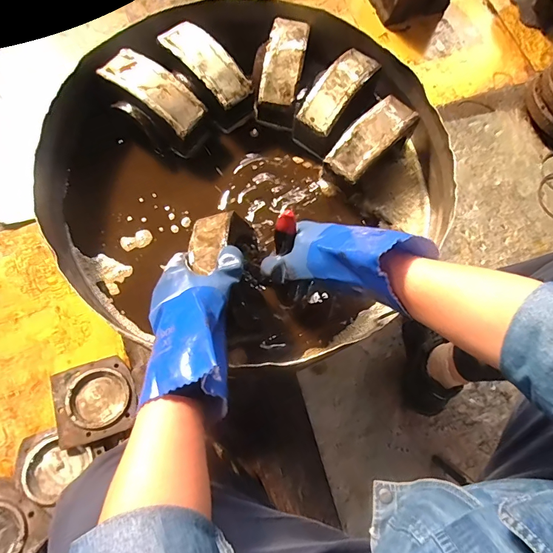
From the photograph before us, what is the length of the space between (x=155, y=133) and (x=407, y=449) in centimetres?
79.5

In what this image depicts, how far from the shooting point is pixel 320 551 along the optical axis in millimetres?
382

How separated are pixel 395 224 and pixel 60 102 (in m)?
0.533

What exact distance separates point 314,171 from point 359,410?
523 millimetres

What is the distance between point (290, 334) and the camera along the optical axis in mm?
542

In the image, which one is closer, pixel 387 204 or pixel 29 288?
pixel 387 204

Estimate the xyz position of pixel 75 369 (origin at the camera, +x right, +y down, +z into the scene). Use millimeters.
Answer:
(-447, 207, 841)

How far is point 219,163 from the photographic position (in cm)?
62.5

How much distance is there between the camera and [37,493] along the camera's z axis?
0.728 meters

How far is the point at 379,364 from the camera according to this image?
2.811 feet

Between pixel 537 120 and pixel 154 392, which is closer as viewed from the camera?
pixel 154 392

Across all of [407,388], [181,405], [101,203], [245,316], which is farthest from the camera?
[407,388]

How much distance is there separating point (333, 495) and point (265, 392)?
25.1 cm

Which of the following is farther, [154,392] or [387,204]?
[387,204]

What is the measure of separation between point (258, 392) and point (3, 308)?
64.2 centimetres

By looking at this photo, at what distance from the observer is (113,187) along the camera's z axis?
23.66 inches

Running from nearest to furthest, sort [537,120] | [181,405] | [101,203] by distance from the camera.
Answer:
1. [181,405]
2. [101,203]
3. [537,120]

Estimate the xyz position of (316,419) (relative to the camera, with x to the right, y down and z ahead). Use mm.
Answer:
(87, 309, 814)

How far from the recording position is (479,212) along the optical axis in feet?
3.282

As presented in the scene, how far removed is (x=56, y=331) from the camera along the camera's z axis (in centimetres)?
88.6

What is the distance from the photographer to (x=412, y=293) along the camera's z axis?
361 mm

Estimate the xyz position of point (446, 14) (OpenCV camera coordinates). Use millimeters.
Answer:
(559, -860, 1243)

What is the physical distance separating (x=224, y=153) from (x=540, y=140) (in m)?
0.929
